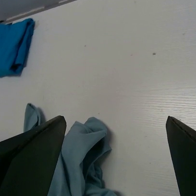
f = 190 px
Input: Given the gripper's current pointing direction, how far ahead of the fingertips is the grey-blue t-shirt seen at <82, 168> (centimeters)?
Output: 4.6
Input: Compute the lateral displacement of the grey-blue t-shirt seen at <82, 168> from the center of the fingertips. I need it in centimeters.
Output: left: 7.5
